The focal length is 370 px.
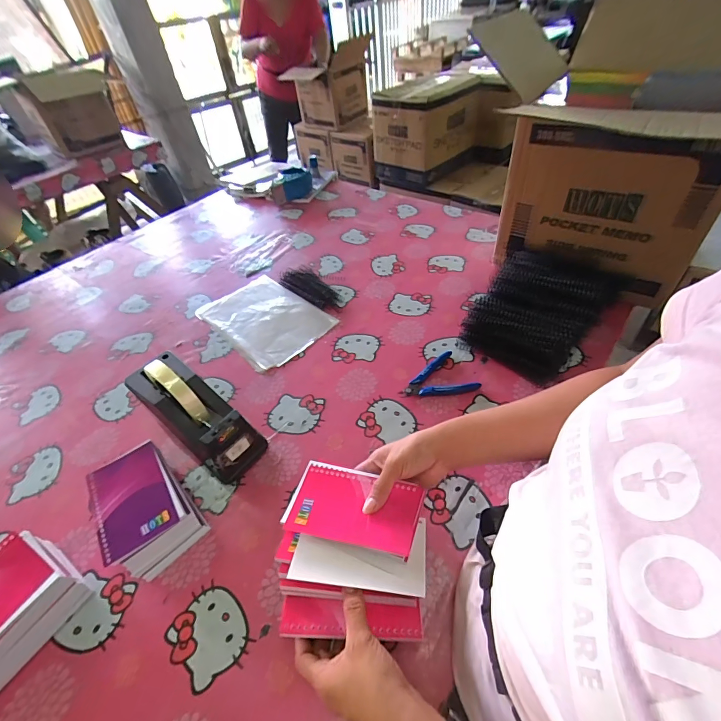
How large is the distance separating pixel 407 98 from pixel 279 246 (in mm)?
1278

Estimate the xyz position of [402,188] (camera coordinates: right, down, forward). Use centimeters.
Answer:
(22.4, -91.5, 194.3)

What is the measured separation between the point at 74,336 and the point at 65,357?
6.3cm

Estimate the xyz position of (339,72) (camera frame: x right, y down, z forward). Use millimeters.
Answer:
(-117, -1607, 2045)

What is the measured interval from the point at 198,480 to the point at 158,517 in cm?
9.2

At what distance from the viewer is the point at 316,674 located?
0.316 m

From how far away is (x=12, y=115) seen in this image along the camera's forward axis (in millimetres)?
1907

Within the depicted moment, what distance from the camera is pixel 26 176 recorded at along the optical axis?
1.501m

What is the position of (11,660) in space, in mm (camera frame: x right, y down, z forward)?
(-330, 284, 347)

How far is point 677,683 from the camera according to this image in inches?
5.57

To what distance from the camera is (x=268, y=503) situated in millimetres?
473

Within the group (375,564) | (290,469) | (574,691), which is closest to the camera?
(574,691)

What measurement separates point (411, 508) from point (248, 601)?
207mm

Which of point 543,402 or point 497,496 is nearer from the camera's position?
point 543,402

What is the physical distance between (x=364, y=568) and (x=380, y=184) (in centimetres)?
204.8

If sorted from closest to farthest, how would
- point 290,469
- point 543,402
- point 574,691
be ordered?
point 574,691 < point 543,402 < point 290,469

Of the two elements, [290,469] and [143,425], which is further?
[143,425]

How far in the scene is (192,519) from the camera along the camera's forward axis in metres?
0.418

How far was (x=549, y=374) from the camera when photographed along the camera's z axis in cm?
55.2

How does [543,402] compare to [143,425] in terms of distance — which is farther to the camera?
[143,425]

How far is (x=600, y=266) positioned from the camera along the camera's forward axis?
637 mm

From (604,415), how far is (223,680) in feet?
1.376

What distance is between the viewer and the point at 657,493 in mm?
182
